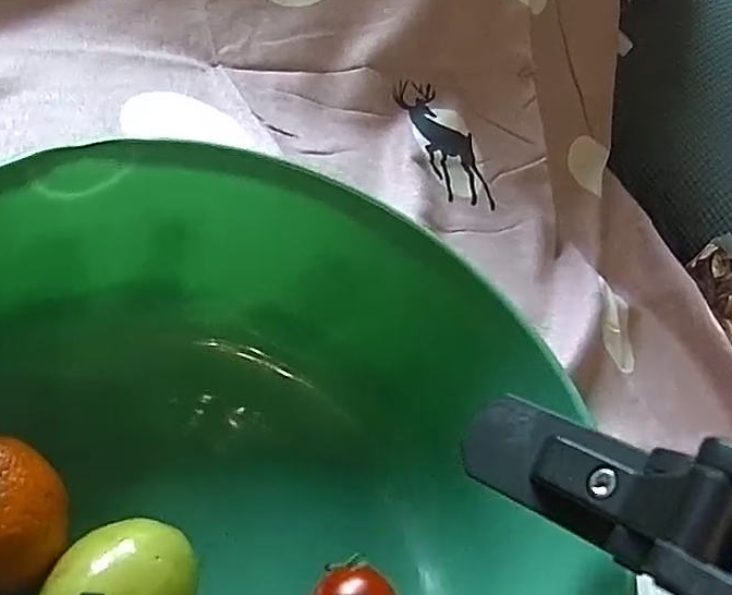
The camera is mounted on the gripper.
how far apart the surface at x=105, y=195 and the surface at x=450, y=196
(Unit: millimeters)
=> 285 mm.
how far apart the surface at x=492, y=391 and the surface at x=635, y=558
(Unit: millimeters)
=> 115 mm.
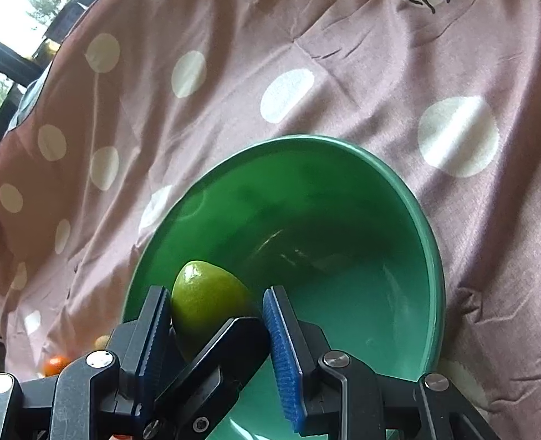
how far apart the surface at x=119, y=353 and the surface at x=404, y=205
(Unit: millimeters)
=> 117 mm.
how far apart the surface at x=386, y=1 and the surface at x=10, y=204
(Unit: millimeters)
=> 773 mm.
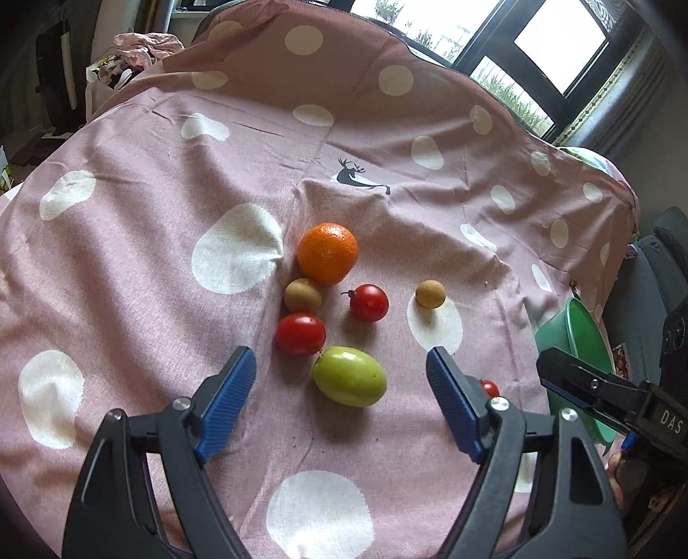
how far apart the surface at x=207, y=90 and the surface at x=568, y=332
(Unit: millimeters)
=> 576 mm.
how far apart the surface at x=465, y=217 and the surface at x=503, y=238
(Unit: millimeters)
=> 98 mm.
